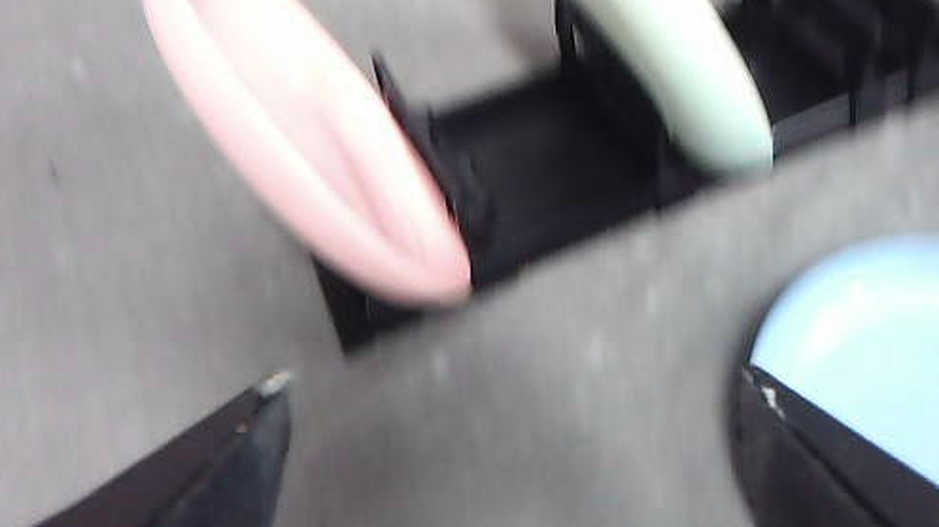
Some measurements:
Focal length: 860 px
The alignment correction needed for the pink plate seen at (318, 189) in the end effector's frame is 68 millimetres left and 31 millimetres down.
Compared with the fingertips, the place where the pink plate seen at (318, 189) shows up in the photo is higher.
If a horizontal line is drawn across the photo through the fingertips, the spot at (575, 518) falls below it.
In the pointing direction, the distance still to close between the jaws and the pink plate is 170 millimetres.
